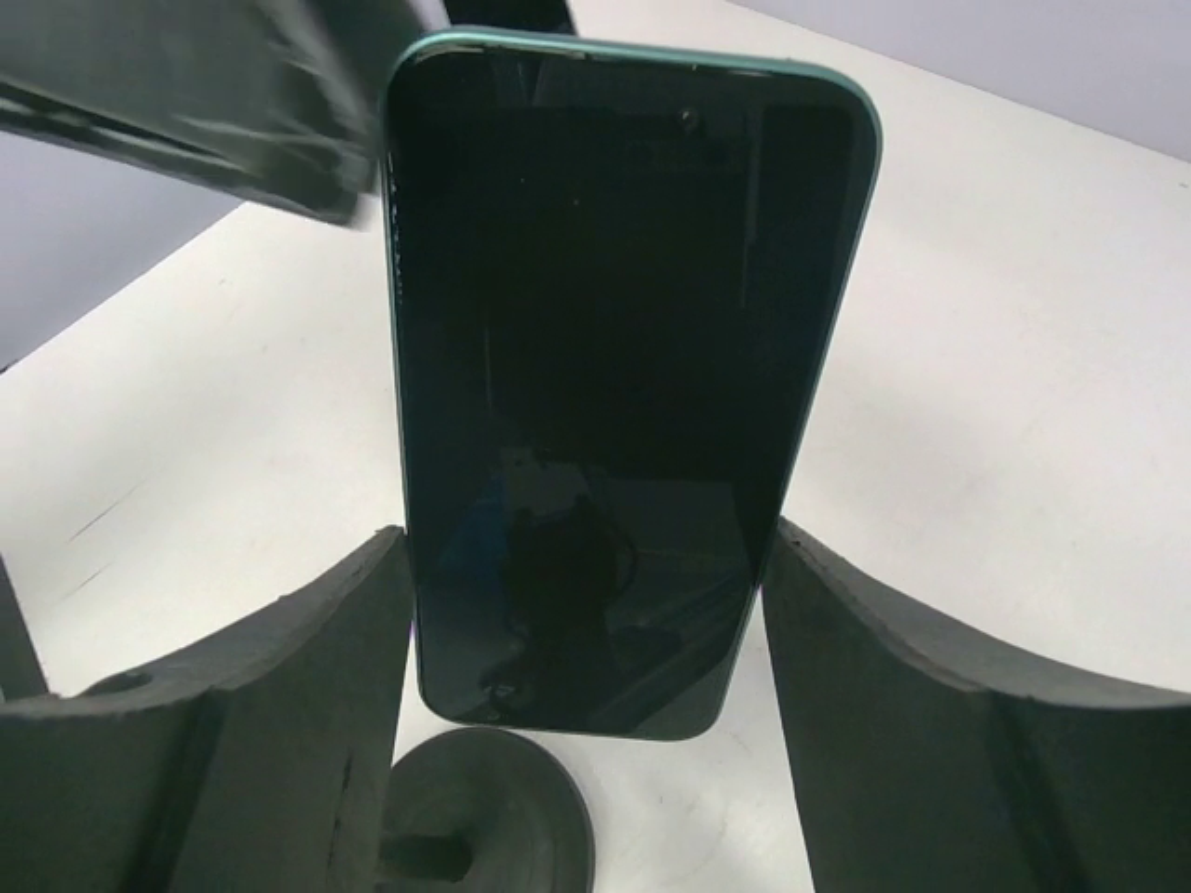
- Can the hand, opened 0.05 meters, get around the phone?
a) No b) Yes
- a) No
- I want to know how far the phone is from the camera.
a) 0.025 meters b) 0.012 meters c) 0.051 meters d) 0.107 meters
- d) 0.107 meters
